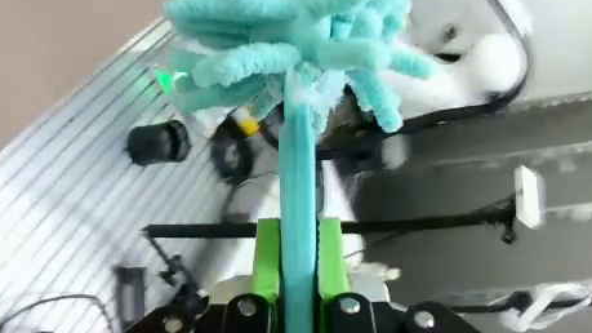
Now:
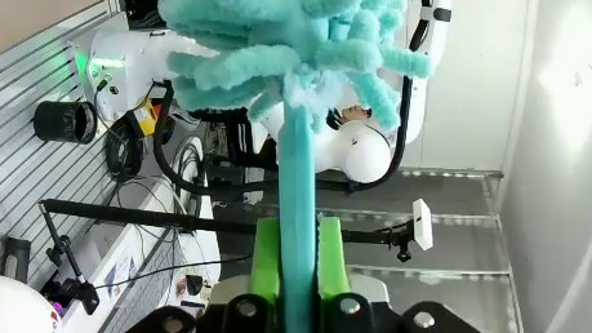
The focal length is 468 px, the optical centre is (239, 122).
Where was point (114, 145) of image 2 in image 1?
[221, 151]
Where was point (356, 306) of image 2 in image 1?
on the gripper
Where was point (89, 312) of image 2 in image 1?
hidden
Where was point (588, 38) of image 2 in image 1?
out of view
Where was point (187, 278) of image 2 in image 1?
hidden
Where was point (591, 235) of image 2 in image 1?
out of view
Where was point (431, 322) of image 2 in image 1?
on the gripper
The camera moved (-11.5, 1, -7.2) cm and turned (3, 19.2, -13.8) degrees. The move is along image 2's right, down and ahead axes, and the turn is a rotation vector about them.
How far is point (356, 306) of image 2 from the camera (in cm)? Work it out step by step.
In image 1: it moves with the camera, so can't triangulate
Depth ≈ 10.6 cm
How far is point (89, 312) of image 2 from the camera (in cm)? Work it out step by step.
In image 1: hidden, so can't triangulate
Depth ≈ 83.5 cm
